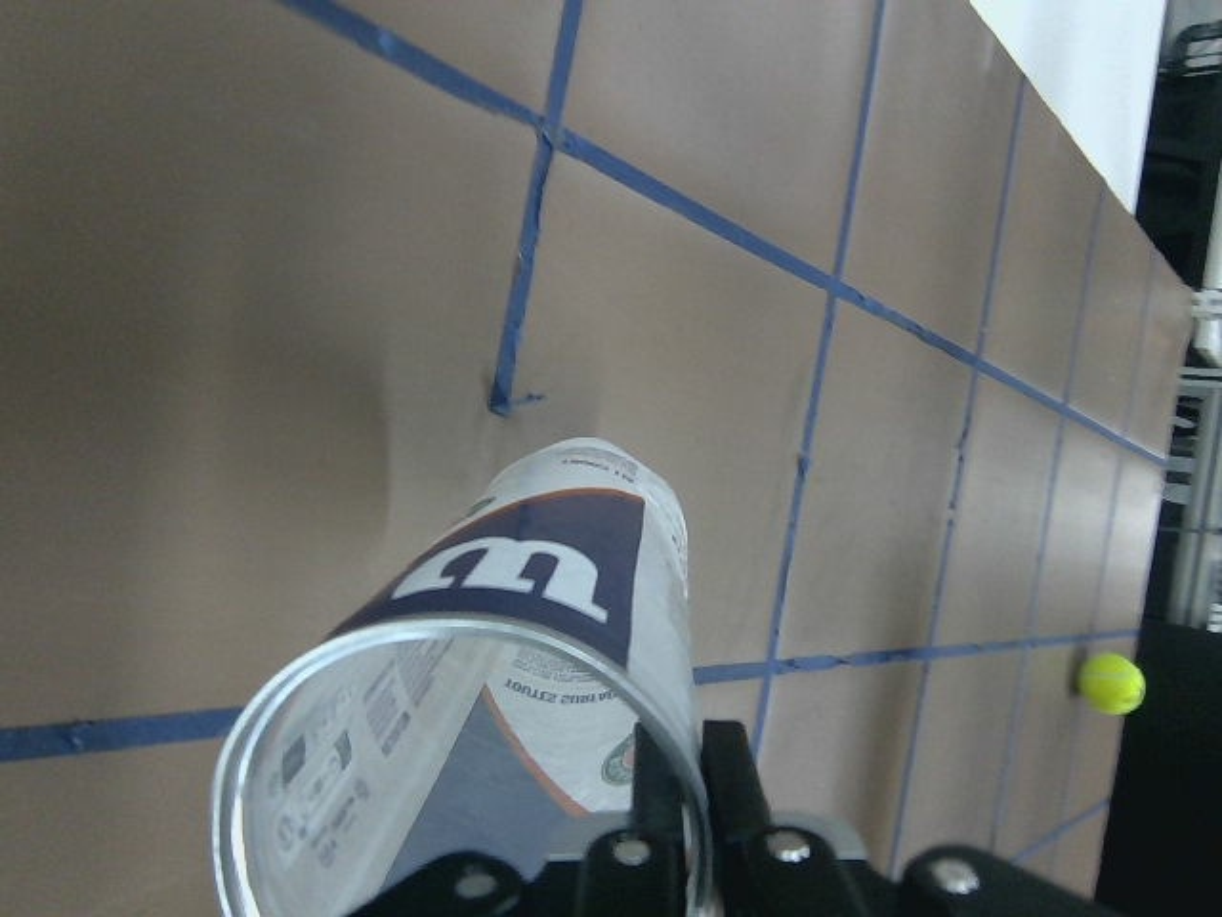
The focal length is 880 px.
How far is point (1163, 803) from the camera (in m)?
1.309
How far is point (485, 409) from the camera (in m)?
0.361
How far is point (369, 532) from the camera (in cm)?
33.0
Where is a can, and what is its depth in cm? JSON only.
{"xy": [464, 715], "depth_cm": 21.6}
